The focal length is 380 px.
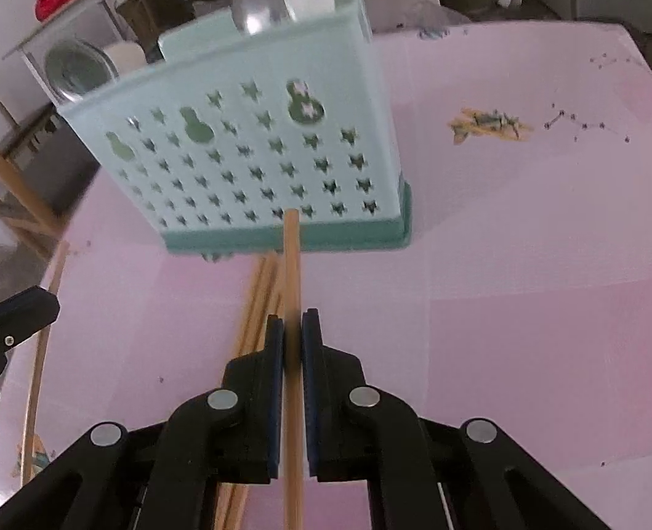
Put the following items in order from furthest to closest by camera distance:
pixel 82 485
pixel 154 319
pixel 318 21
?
pixel 154 319, pixel 318 21, pixel 82 485

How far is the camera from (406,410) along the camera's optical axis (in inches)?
3.20

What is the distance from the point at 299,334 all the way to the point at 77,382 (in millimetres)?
212

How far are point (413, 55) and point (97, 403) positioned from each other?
1.434 feet

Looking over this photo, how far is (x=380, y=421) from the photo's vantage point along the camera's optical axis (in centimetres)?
7.7

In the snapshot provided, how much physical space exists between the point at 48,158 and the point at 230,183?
800mm

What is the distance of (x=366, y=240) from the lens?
229 mm

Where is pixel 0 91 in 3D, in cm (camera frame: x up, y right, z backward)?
(82.2, -157.7, -118.8)

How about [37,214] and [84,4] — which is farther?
[84,4]

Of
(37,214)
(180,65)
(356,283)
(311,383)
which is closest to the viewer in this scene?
(311,383)

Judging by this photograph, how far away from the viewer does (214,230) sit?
0.247 metres

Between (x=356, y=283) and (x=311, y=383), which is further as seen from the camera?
(x=356, y=283)

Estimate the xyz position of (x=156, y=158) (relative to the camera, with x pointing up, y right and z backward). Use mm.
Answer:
(61, -98, -198)

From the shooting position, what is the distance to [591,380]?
0.484 feet

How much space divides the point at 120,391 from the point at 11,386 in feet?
0.488

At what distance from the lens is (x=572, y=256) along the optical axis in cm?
18.7

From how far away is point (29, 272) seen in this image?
1.213 metres

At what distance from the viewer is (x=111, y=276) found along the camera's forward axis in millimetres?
285

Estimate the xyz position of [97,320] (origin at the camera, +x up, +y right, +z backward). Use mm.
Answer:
(-48, -179, -259)

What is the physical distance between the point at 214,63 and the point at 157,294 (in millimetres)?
177

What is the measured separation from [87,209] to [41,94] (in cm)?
181.2

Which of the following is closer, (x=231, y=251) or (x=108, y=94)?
(x=108, y=94)

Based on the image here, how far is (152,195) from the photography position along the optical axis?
228 mm
